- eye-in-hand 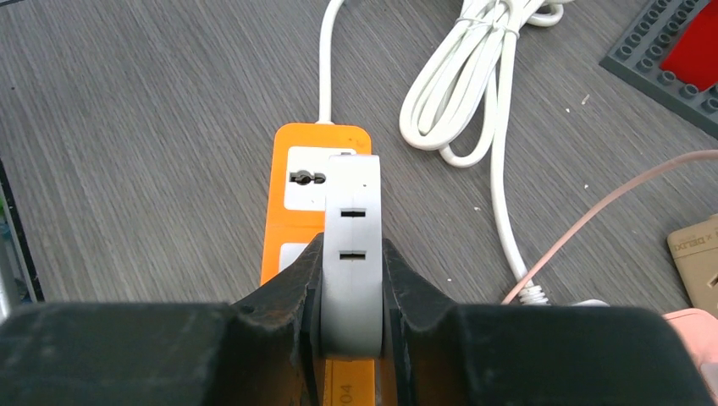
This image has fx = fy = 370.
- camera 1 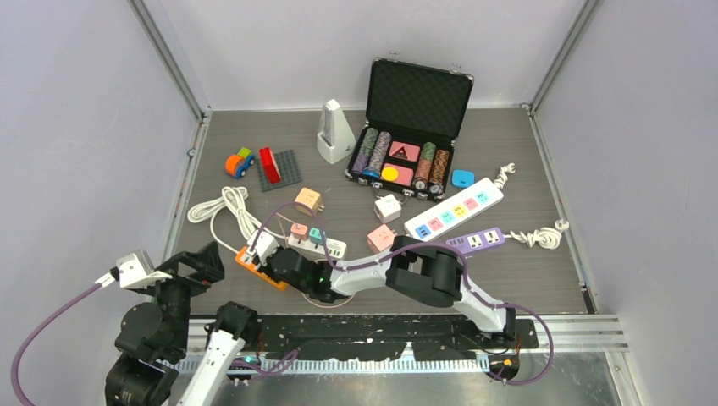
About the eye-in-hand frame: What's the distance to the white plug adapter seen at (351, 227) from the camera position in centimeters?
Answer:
10.6 centimetres.
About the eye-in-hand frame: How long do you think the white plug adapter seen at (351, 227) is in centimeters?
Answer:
5.9 centimetres.
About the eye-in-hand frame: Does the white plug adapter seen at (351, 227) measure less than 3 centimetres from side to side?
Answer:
Yes.
